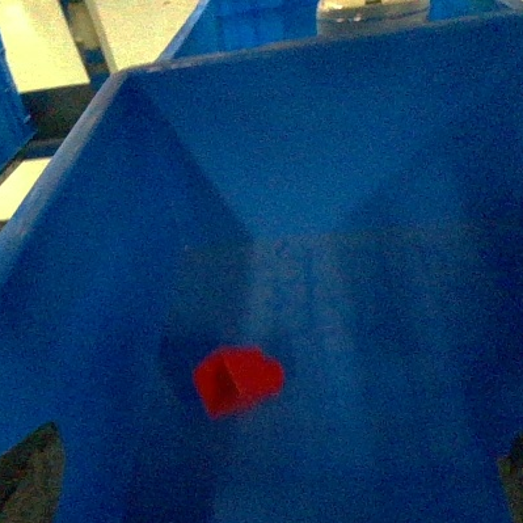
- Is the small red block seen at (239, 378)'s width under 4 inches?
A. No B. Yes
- B
